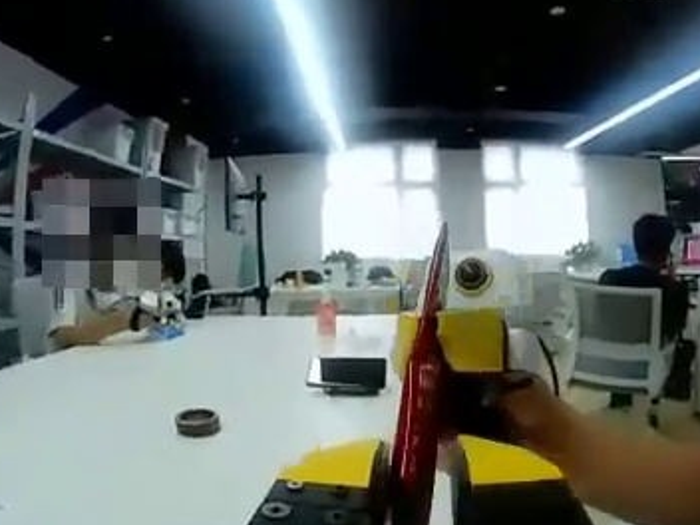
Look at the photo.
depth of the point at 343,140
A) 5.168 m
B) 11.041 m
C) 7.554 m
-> A) 5.168 m
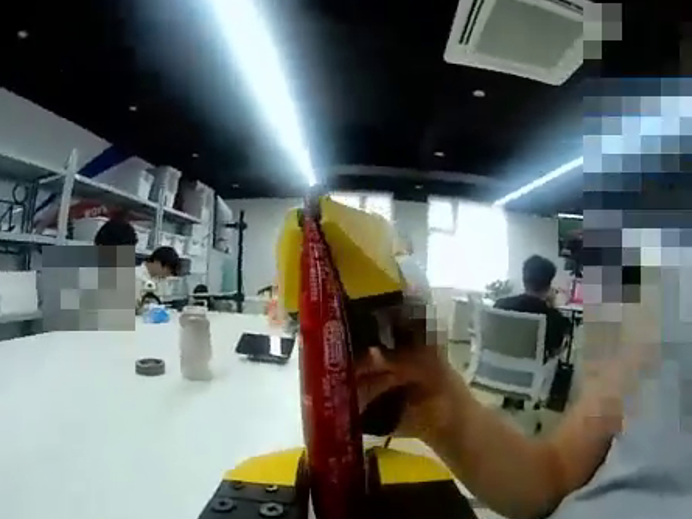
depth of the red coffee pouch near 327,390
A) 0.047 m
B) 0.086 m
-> B) 0.086 m
